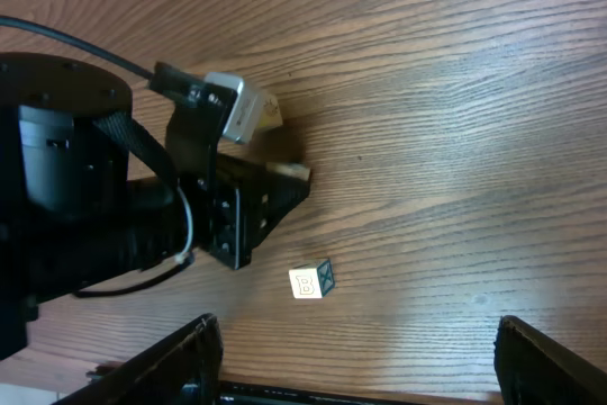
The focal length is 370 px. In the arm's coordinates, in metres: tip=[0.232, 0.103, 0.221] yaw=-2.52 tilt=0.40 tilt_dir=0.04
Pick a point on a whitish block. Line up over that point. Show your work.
Whitish block: at (310, 276)
Going straight down, the gripper lands at: (450, 188)
Offset right in the image ≈ -0.118 m
Offset up in the image ≈ -0.086 m
Image right, in the arm's axes = (cos(yaw), sin(yaw)) = (cos(-2.52), sin(-2.52)) = (-0.813, -0.582)
Image up, in the arm's axes = (-sin(yaw), cos(yaw)) = (0.582, -0.813)
Move = offset right × image right + offset up × image up = -0.118 × (-0.813, -0.582) + (-0.086) × (0.582, -0.813) = (0.046, 0.139) m
Goal = tip + move = (0.232, 0.103) + (0.046, 0.139) = (0.278, 0.242) m
Distance to move = √(0.046² + 0.139²) = 0.146 m
Already lined up (within 0.02 m)? 0.146 ≥ 0.02, so no
